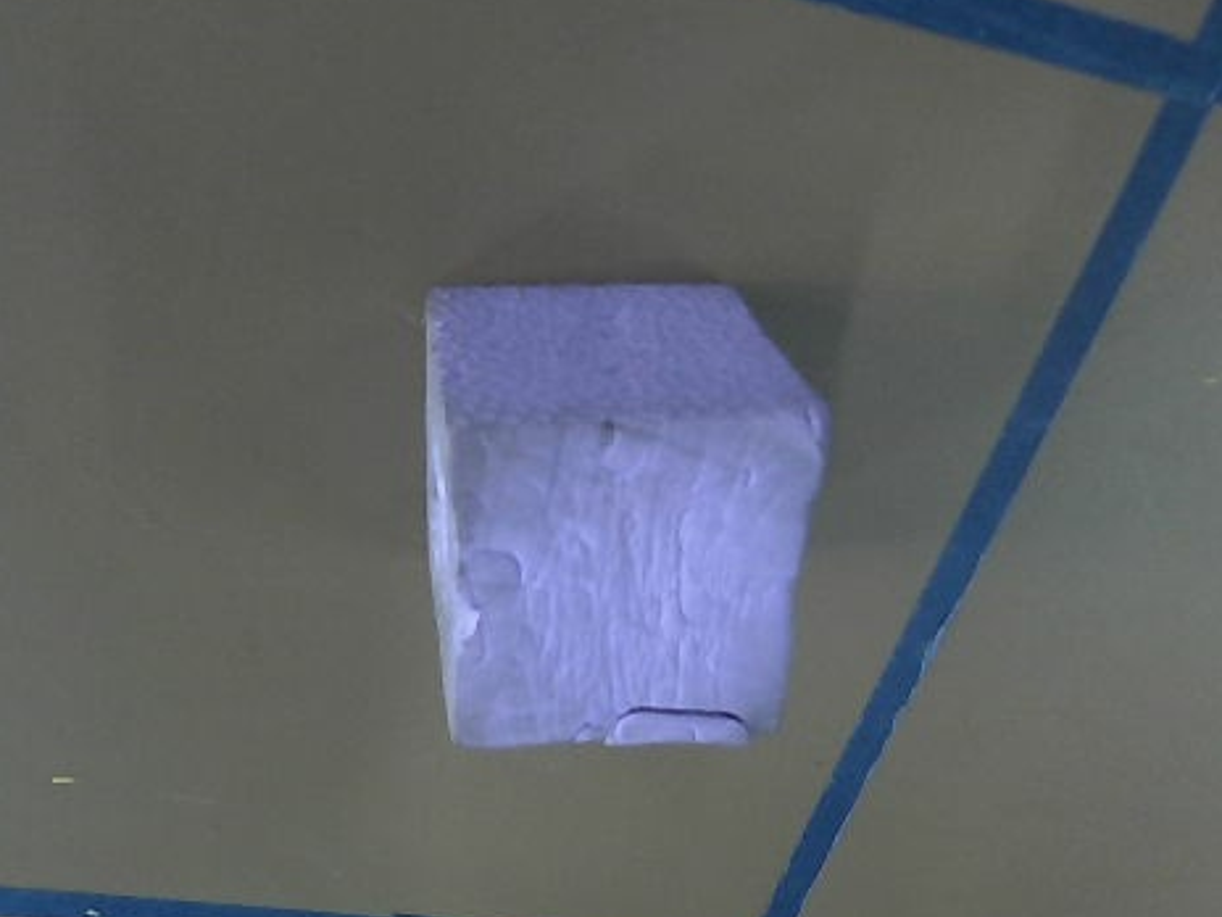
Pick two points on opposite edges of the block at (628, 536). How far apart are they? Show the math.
Physical size ~ 8.3 cm
Endpoints: (628, 285), (628, 744)
Size in the image = 744 - 285 = 459 px
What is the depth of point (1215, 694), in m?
0.30
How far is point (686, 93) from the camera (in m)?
0.21
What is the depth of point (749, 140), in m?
0.22
